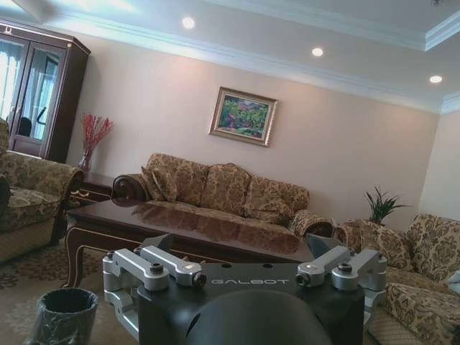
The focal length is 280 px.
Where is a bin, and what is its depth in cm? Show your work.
Pixel: (63, 316)
Edges: (37, 313), (92, 325)
Apparent size = sqrt((92 - 37)^2 + (325 - 313)^2) = 56 px
Physical size ≈ 22.0 cm
Distance = focal length * physical size / apparent size = 280 * 22.0 / 56 = 110.0 cm
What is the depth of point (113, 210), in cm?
187.7
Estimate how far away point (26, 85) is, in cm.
331.9
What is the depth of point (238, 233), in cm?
202.5
